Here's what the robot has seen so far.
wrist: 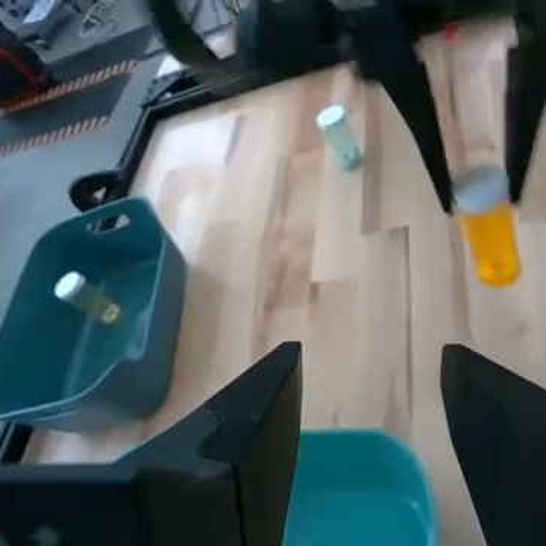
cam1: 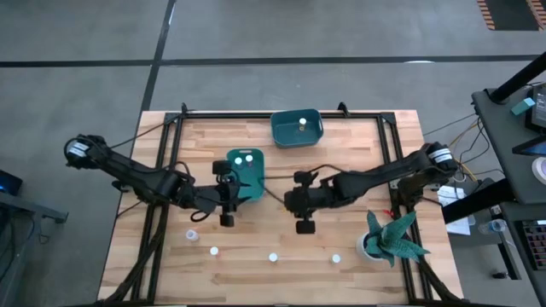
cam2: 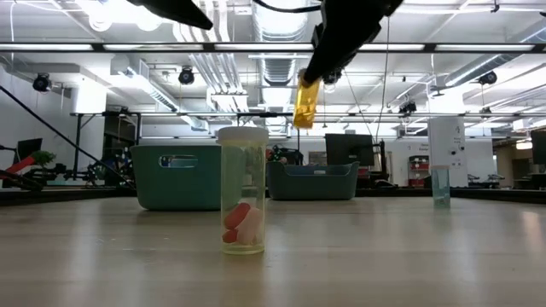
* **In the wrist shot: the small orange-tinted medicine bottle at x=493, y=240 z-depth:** 23.6 centimetres
